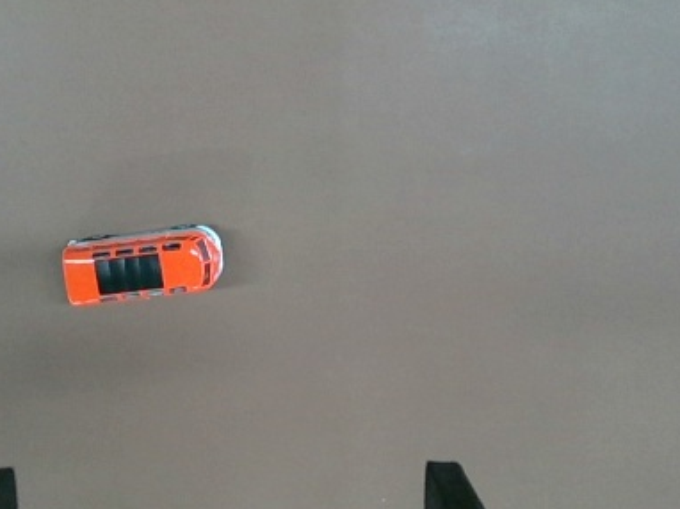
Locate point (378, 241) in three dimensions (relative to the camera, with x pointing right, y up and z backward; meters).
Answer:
(0.031, 0.012, -0.585)

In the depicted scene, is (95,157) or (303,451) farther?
(303,451)

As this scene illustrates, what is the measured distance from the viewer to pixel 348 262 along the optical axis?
587mm

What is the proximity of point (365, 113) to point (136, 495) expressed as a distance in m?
0.394

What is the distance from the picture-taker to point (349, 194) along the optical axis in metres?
0.574

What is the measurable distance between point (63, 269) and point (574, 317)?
1.439 ft

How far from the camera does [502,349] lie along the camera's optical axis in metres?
0.619

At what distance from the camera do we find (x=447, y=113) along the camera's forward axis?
566mm

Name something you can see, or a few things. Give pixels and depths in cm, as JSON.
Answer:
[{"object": "bus", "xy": [143, 266], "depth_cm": 51.8}]

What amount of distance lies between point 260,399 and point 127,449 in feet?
0.420

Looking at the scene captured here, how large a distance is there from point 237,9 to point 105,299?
0.250 metres

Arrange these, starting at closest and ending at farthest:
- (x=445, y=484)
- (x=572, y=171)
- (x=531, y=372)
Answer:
(x=445, y=484), (x=572, y=171), (x=531, y=372)

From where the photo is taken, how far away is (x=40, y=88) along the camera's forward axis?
0.528 meters

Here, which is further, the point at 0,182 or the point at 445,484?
the point at 0,182

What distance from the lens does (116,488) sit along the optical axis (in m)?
0.613

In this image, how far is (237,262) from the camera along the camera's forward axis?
22.75 inches

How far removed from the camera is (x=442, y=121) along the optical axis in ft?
1.863

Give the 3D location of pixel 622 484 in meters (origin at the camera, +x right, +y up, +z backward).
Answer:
(0.253, -0.207, -0.661)
